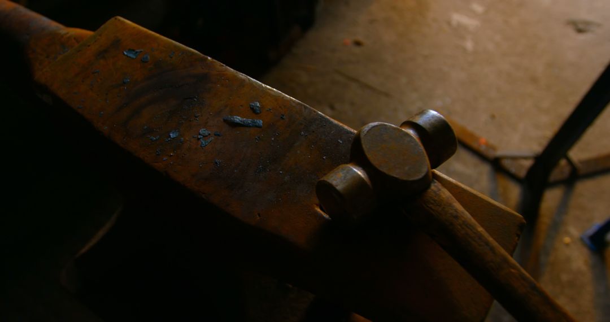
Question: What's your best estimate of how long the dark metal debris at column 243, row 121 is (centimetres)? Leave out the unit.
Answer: 3.2

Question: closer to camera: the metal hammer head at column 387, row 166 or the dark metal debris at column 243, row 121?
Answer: metal hammer head

